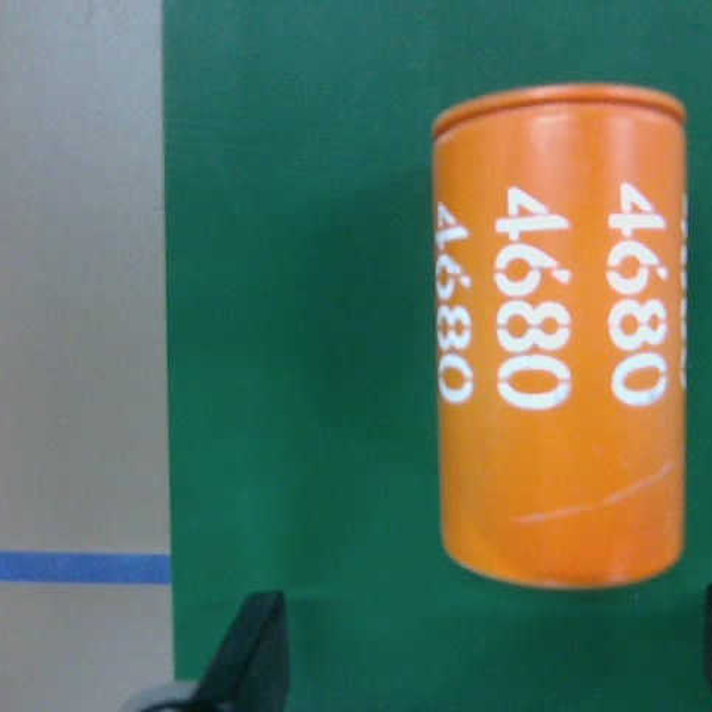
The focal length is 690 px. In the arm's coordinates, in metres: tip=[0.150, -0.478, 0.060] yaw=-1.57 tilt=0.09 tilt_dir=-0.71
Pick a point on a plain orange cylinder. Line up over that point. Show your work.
Plain orange cylinder: at (561, 241)
Spot straight below the gripper: (491, 604)
Gap right in the image ~ 0.006 m
Gap up in the image ~ 0.078 m
Image right, in the arm's axes = (cos(yaw), sin(yaw)) = (cos(-1.57), sin(-1.57)) = (0.001, -1.000)
Image up, in the arm's axes = (-sin(yaw), cos(yaw)) = (1.000, 0.001)
Move = gap right * image right + gap up * image up = 0.006 * (0.001, -1.000) + 0.078 * (1.000, 0.001) = (0.078, -0.006) m
Target = tip + move = (0.150, -0.478) + (0.078, -0.006) = (0.228, -0.484) m
Length of the move = sqrt(0.078**2 + (-0.006)**2) = 0.078 m
Already lined up (within 0.02 m)? 0.078 >= 0.02, so no
